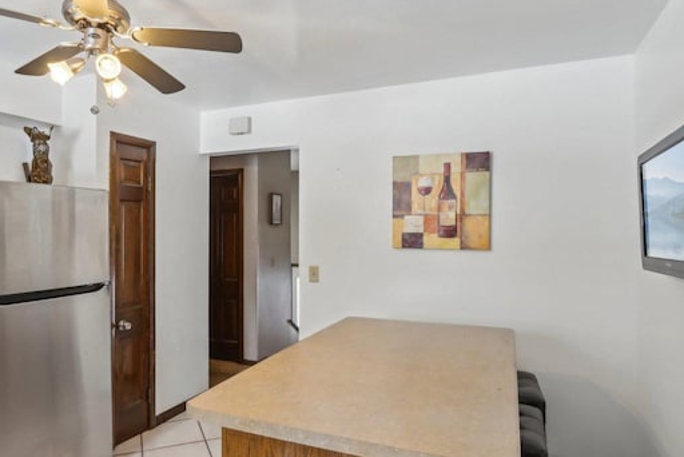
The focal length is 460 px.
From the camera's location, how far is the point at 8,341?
2100mm

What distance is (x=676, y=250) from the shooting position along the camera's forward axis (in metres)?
1.76

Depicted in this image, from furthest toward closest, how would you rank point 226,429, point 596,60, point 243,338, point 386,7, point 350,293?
point 243,338 → point 350,293 → point 596,60 → point 386,7 → point 226,429

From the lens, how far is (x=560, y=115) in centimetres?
277

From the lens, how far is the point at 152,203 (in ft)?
10.7

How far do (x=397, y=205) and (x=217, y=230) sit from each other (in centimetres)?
243

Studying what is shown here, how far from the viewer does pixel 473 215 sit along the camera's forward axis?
2.91 m

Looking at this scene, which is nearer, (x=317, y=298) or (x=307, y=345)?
(x=307, y=345)

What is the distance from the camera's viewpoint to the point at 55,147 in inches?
116

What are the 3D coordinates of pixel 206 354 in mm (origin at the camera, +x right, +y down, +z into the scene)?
(-1146, 1064, 3846)

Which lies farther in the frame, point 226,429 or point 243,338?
point 243,338

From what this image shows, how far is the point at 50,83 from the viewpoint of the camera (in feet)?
9.26

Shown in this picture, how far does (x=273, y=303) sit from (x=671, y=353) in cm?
360

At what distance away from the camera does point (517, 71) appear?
112 inches

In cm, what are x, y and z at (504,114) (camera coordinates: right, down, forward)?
(98, -69, 289)

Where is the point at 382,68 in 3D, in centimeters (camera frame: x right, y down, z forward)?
(24, -96, 282)

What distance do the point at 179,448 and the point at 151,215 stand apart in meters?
1.59

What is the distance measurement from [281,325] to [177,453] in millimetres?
2254

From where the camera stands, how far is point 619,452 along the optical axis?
267 centimetres

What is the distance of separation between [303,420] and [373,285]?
6.41ft

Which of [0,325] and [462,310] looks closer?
[0,325]

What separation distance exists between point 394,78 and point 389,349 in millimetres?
1755

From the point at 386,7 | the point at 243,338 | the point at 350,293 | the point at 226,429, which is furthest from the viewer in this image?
the point at 243,338
